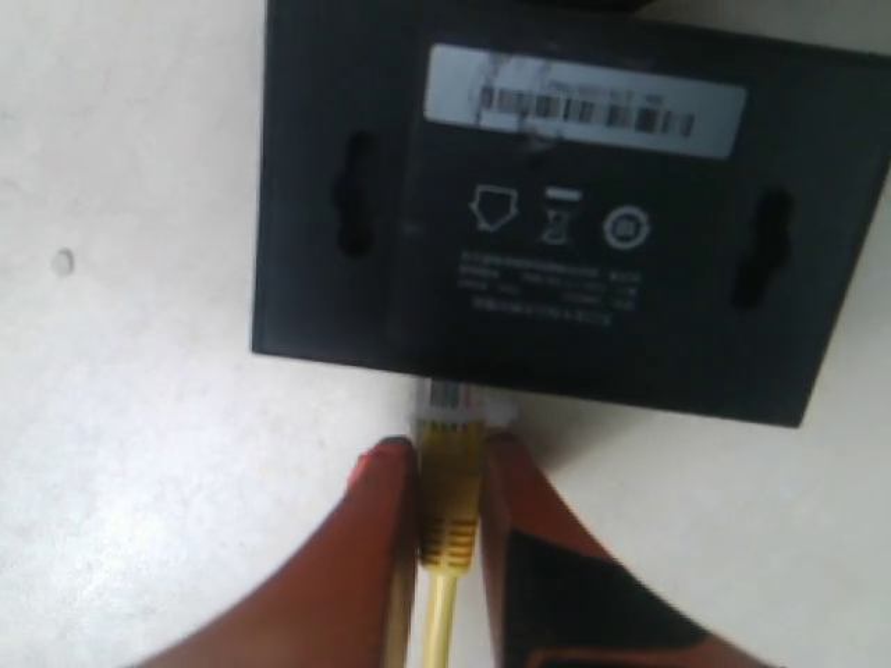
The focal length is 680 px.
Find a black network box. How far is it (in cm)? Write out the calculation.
Pixel: (557, 251)
Edge pixels: (261, 159), (864, 241)
Apparent size = √((864 - 261)² + (241 - 159)²) = 609 px
Physical size ≈ 8.0 cm
Distance from the camera = focal length · physical size / apparent size = 680 · 8.0 / 609 = 8.9 cm
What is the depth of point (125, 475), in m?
0.13
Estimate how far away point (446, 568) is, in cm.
11.5
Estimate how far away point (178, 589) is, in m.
0.14
